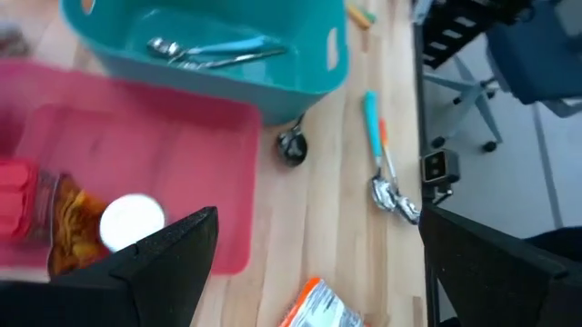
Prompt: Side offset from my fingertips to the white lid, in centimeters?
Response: 13.1 to the left

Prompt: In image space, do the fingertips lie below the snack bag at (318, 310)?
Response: no

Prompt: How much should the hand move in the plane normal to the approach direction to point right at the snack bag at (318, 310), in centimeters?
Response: 1.7 to the right, 20.1 down

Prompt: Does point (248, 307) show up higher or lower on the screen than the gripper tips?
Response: lower

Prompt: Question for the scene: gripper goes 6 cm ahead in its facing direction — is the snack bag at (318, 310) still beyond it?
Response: yes

